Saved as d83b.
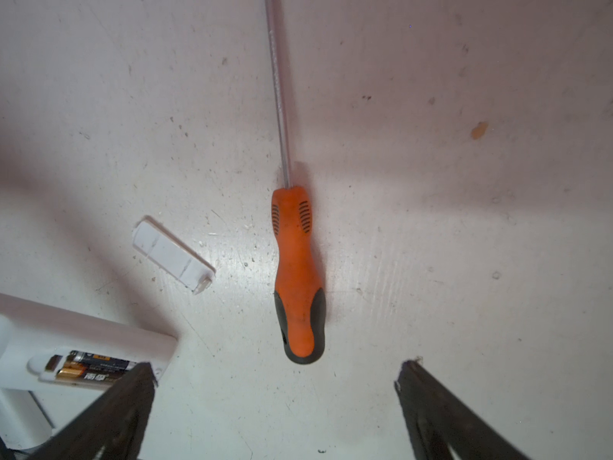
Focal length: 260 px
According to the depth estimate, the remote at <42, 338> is 13.1 centimetres from the camera.
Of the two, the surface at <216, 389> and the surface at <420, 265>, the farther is the surface at <216, 389>.
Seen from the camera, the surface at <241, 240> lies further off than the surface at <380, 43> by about 3.9 centimetres.
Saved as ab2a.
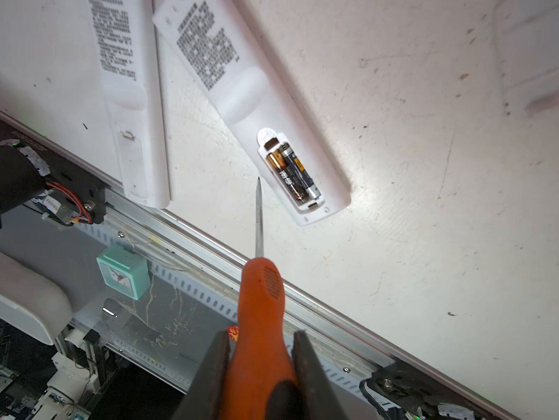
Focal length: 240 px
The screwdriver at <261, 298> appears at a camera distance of 9.6 centimetres.
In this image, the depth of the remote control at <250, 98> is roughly 15.7 centimetres.
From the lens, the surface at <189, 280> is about 32.2 centimetres away.
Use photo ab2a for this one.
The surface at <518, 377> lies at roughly 25.7 centimetres from the camera.
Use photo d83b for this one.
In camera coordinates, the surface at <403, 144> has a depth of 13.9 centimetres.
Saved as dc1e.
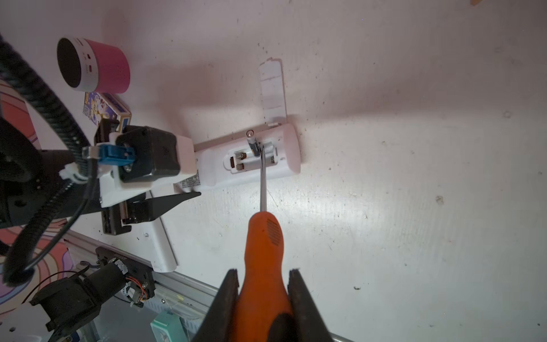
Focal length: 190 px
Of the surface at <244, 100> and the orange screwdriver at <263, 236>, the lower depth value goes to the orange screwdriver at <263, 236>.
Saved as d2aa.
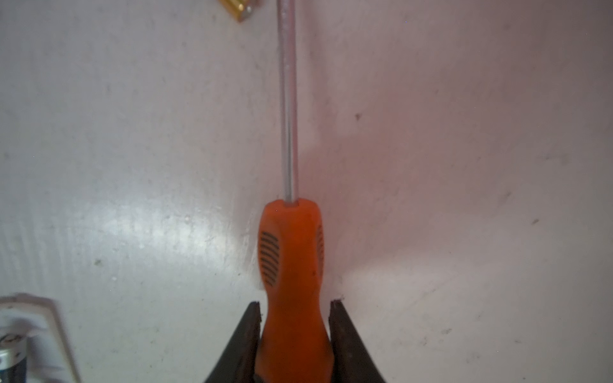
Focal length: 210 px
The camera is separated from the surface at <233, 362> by 6.2 centimetres.
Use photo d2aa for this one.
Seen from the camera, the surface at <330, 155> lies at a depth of 8.5 centimetres.
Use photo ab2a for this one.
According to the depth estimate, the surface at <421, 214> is 19.2 centimetres from the camera.
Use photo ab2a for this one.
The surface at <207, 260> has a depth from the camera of 29.2 centimetres.
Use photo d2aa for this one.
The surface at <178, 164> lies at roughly 8.1 centimetres from the camera.
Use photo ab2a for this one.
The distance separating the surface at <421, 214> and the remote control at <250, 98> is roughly 15.3 centimetres.
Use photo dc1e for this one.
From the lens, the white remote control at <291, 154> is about 19.2 centimetres away.
